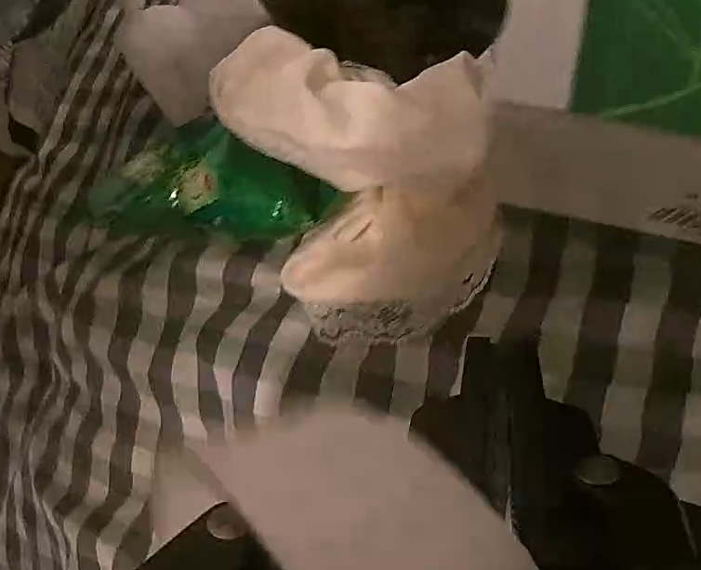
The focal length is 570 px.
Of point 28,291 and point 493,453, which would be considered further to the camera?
point 28,291

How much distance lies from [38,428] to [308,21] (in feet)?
0.61

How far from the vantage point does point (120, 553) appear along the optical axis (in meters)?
0.17

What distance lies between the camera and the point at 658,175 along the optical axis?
0.201ft

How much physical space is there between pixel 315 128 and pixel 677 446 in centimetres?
11.1

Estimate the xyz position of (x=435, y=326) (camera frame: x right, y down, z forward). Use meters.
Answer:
(0.021, 0.011, 0.145)

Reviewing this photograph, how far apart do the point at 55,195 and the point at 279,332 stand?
0.15 m

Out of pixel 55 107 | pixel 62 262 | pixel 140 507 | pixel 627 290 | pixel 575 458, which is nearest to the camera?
pixel 575 458

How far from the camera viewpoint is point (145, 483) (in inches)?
7.10

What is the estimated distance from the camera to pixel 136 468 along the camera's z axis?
18.3cm

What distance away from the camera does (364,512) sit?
3.09 inches

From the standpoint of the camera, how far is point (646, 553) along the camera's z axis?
2.55 inches

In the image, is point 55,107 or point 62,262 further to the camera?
point 55,107

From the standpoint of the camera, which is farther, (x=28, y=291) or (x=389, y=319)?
(x=28, y=291)

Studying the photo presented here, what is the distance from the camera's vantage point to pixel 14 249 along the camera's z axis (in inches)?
9.61

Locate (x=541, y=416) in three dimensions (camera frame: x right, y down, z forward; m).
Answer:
(0.031, 0.023, 0.092)

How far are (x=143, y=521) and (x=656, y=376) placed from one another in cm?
16.3

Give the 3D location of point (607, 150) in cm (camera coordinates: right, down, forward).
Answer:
(2.9, -1.5, 5.9)

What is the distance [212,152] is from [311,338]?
5.8 centimetres

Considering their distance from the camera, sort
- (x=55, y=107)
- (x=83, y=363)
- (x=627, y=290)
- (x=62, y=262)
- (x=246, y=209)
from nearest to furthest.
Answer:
(x=627, y=290) < (x=246, y=209) < (x=83, y=363) < (x=62, y=262) < (x=55, y=107)

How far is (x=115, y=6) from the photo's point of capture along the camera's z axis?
0.911 ft

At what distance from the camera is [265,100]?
13.6 centimetres

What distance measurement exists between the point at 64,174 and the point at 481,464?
0.775 ft
